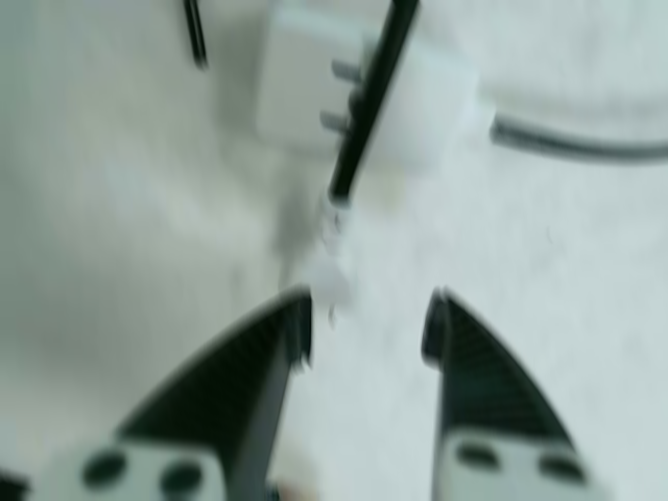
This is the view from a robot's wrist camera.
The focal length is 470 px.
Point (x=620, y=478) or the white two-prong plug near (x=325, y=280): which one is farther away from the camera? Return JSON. {"result": "point (x=620, y=478)"}
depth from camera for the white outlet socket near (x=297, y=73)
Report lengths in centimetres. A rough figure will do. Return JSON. {"result_cm": 10}
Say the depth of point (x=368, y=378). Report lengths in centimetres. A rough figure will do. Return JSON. {"result_cm": 17}
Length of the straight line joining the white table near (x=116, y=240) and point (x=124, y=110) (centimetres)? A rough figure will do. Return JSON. {"result_cm": 4}
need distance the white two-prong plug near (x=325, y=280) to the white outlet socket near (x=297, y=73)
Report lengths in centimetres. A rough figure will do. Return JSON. {"result_cm": 6}
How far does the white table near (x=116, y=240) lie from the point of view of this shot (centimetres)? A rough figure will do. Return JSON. {"result_cm": 15}
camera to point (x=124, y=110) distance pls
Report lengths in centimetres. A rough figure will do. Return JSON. {"result_cm": 13}
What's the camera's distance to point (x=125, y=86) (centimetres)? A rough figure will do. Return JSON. {"result_cm": 13}
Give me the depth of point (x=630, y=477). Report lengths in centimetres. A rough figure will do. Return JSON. {"result_cm": 20}
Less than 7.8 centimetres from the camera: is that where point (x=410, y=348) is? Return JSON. {"result": false}
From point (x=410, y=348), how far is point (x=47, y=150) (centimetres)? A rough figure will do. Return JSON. {"result_cm": 13}
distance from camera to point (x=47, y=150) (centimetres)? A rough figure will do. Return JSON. {"result_cm": 13}
